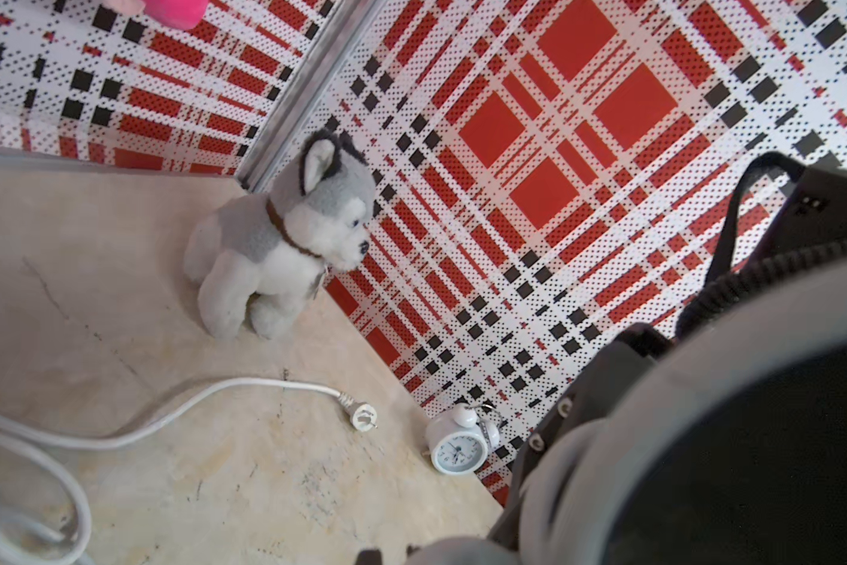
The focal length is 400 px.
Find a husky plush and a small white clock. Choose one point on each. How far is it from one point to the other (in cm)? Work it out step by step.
Husky plush: pixel (267, 244), depth ≈ 42.4 cm
Small white clock: pixel (463, 437), depth ≈ 56.0 cm
Difference in the image plane ≈ 31.8 cm
Depth difference = 56.0 − 42.4 = 13.6 cm
Distance = √(difference in the image plane² + depth difference²) = √(31.8² + 13.6²) = 34.6 cm
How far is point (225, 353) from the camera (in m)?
0.446
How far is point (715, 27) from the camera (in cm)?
47.5
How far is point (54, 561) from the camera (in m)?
0.248
